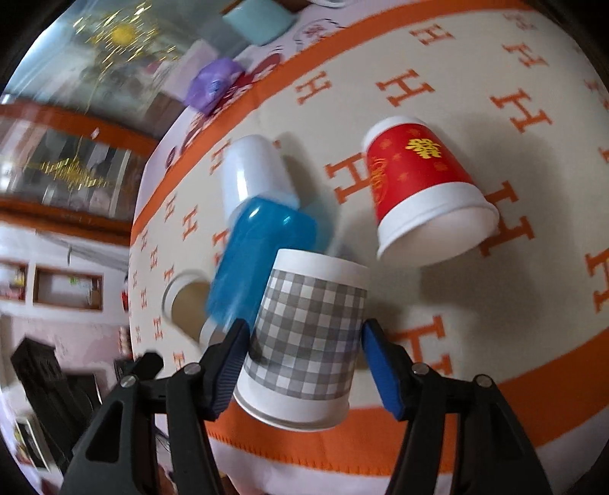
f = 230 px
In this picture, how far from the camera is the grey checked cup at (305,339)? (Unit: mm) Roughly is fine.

The camera is 103 millimeters from the grey checked cup at (305,339).

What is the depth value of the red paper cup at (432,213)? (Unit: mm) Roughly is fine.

Roughly 84 millimeters from the viewpoint.

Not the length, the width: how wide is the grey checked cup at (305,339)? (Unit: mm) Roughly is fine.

It measures about 55 millimeters.

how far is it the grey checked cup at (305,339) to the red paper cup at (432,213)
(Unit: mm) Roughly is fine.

Best guess: 78 millimeters.

